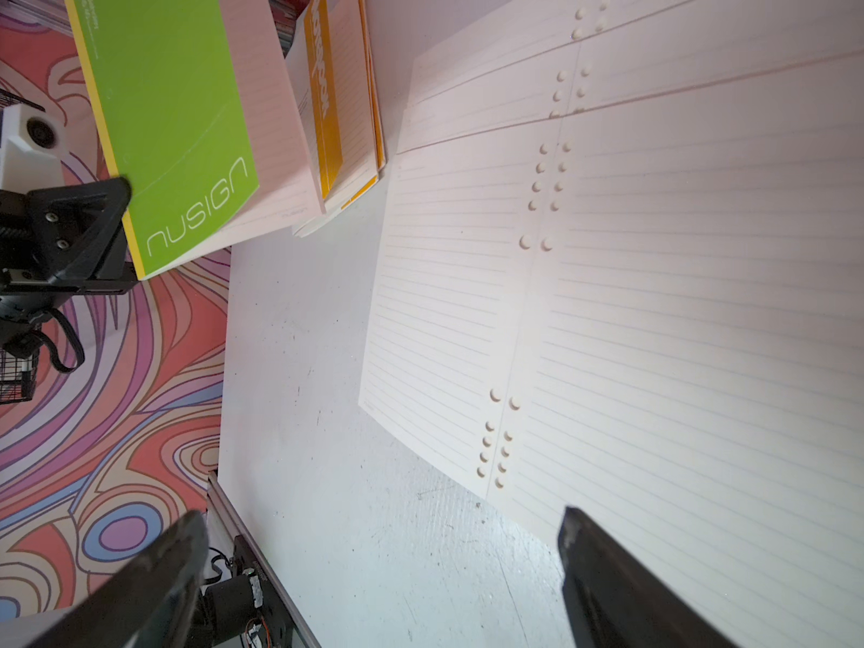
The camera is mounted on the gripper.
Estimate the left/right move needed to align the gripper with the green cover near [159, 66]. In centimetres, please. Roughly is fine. 15 centimetres to the left.
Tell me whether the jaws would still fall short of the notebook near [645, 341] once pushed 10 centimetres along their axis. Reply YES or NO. NO.
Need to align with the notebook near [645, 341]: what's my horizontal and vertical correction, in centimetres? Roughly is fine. 12 centimetres to the right, 1 centimetre up.
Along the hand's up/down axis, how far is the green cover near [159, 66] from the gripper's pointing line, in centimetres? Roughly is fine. 12 centimetres up.
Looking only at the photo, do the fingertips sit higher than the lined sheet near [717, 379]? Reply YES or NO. NO.
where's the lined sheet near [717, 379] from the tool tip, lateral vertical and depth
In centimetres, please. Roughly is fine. 14 centimetres to the right, 0 centimetres up, 6 centimetres forward.
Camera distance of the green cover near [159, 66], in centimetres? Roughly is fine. 24 centimetres.
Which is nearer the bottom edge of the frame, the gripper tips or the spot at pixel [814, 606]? The spot at pixel [814, 606] is nearer the bottom of the frame than the gripper tips.
